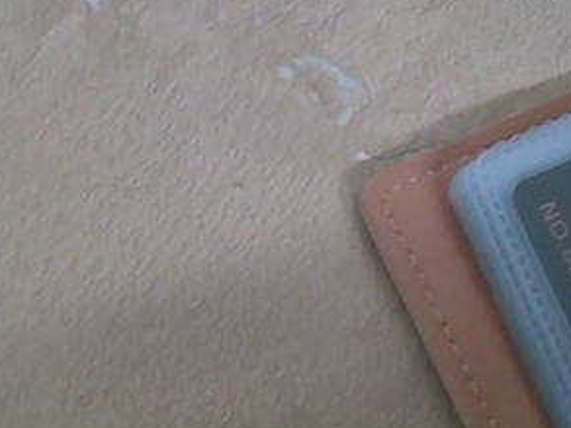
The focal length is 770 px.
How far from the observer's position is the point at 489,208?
0.377 ft

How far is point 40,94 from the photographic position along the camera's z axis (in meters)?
0.12

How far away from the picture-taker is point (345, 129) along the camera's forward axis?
0.12 metres

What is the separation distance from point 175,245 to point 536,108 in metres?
0.06

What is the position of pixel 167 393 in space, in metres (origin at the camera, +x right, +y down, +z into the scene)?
(-0.018, 0.027, 0.114)

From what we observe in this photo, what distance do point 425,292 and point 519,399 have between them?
21 millimetres

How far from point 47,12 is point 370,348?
74 mm

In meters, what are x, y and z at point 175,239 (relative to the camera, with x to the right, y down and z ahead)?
(-0.017, 0.004, 0.118)

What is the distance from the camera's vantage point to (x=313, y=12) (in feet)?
0.42

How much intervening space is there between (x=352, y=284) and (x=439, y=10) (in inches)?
1.92

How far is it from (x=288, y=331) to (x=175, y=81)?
0.04m

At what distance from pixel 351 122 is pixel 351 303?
0.03m

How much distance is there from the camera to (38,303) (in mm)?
113

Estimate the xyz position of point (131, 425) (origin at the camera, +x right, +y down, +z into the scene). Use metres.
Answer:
(-0.023, 0.031, 0.112)

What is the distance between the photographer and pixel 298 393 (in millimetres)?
116

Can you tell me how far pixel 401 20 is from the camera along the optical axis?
0.424ft

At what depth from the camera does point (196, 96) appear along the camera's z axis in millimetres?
122

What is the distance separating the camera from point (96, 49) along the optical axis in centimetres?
12.1
